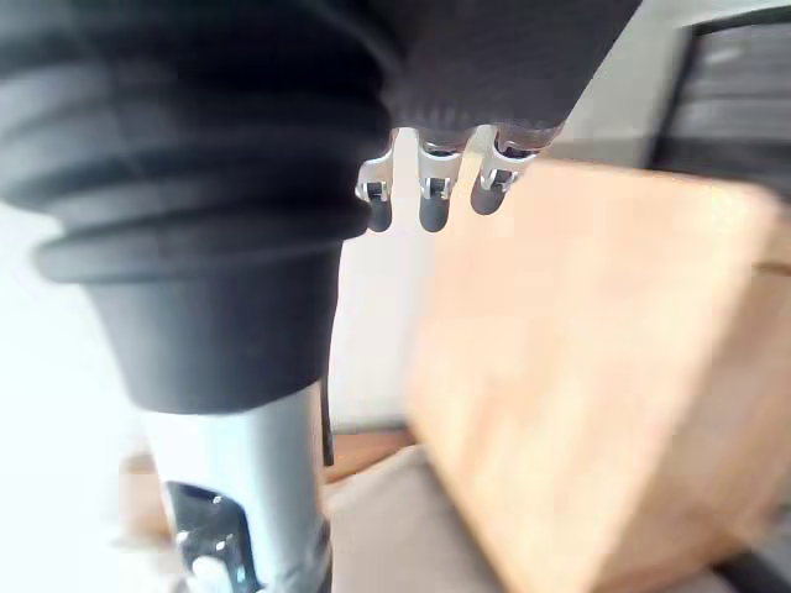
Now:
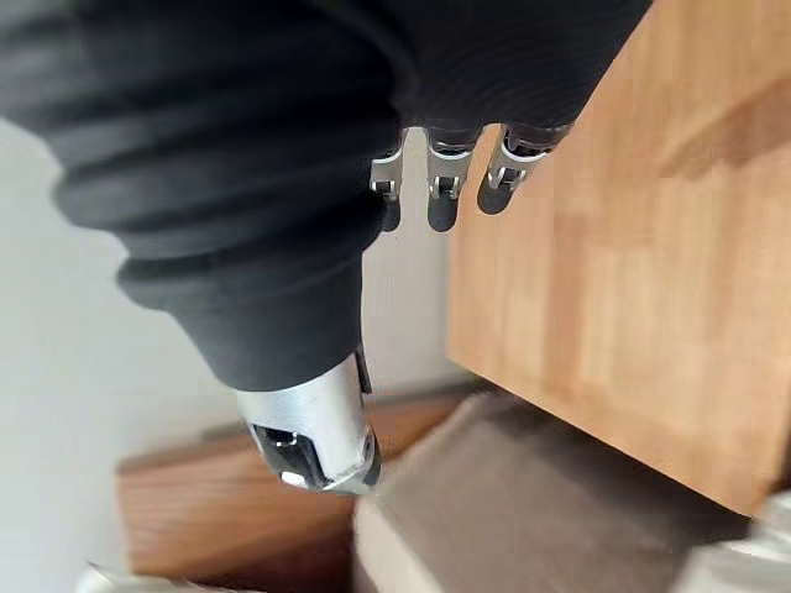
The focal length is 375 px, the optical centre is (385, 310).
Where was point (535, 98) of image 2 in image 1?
on the gripper
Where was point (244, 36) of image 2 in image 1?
on the gripper
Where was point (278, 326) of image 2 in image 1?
on the gripper
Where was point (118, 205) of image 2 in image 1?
on the gripper
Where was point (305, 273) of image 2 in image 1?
on the gripper
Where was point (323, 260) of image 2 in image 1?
on the gripper
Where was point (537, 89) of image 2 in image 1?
on the gripper
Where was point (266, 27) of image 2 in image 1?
on the gripper
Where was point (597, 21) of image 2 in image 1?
on the gripper
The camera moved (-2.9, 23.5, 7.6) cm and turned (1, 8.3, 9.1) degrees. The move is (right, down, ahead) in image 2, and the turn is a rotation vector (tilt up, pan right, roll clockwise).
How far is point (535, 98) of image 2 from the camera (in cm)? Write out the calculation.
In image 1: it moves with the camera, so can't triangulate
Depth by eye ≈ 7.3 cm
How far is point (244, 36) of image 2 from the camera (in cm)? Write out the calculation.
In image 1: it moves with the camera, so can't triangulate
Depth by eye ≈ 4.4 cm
